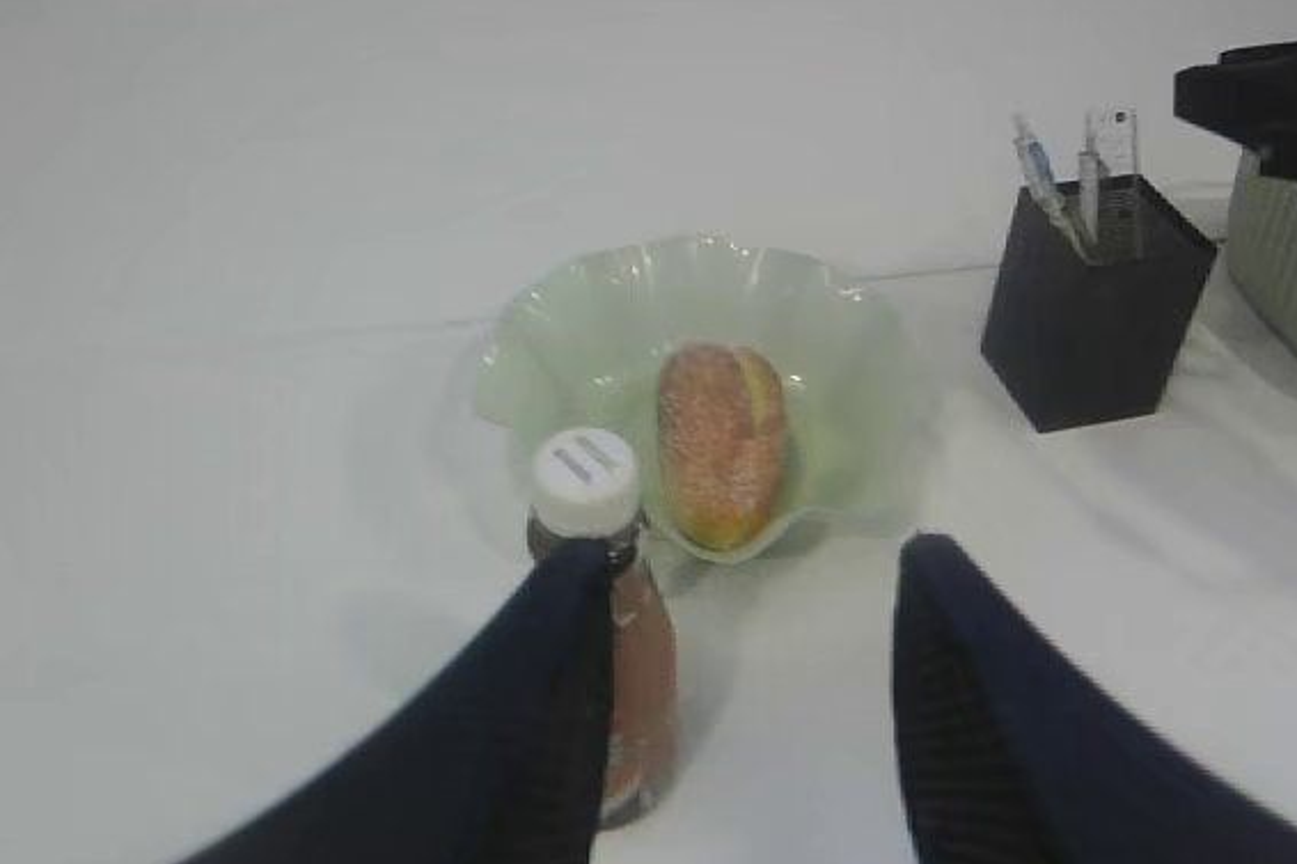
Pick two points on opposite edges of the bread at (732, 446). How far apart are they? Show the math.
Real span ≈ 5.7 cm
Edges: (658, 446), (784, 446)
Apparent span = 784 − 658 = 126 px
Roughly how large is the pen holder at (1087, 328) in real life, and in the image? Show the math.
Real span ≈ 13.3 cm
Edges: (1066, 426), (1128, 177)
Apparent span = √((1128 − 1066)² + (426 − 177)²) = 257 px
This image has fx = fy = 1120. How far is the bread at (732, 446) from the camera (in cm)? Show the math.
Distance = focal length × real span / apparent span = 1120 × 5.7 / 126 = 50.7 cm
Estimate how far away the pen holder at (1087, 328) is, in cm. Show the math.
Distance = focal length × real span / apparent span = 1120 × 13.3 / 257 = 58.0 cm
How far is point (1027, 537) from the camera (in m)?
0.54
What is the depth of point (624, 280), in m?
0.61
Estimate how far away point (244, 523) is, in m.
0.52
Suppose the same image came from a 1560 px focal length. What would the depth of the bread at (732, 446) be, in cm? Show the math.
Distance = focal length × real span / apparent span = 1560 × 5.7 / 126 = 70.6 cm
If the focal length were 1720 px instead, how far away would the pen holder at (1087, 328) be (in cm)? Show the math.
Distance = focal length × real span / apparent span = 1720 × 13.3 / 257 = 89.0 cm
